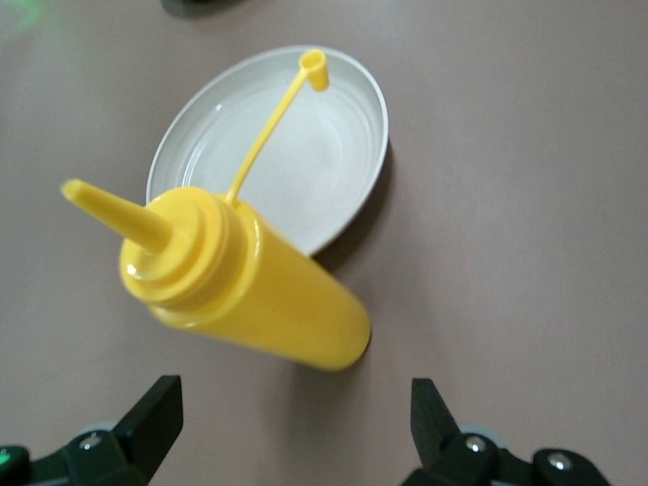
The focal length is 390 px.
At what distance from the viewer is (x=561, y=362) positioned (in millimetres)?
196

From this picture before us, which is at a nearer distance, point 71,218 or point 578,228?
point 578,228

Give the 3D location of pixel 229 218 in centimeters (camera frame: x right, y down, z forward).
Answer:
(-2.8, -0.8, 11.4)

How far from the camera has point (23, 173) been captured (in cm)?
43.6

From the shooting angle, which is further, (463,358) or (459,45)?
(459,45)

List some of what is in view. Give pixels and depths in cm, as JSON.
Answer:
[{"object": "yellow squeeze bottle", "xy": [253, 289], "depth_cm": 11.8}, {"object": "beige plate", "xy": [304, 152], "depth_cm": 29.7}]

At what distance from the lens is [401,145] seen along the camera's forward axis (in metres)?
0.275

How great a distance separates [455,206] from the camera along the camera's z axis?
24.5 cm

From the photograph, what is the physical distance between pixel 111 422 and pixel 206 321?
0.226m

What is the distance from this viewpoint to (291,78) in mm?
321

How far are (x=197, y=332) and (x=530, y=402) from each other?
168mm

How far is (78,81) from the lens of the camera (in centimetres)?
46.5

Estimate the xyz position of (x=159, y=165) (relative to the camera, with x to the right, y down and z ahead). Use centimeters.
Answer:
(-13.9, -6.6, 32.4)

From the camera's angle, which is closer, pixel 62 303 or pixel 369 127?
pixel 369 127

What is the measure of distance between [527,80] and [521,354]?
0.178 m

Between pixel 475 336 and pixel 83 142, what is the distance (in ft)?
1.406

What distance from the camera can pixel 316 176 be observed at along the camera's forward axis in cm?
28.4

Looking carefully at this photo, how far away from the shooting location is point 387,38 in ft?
1.033
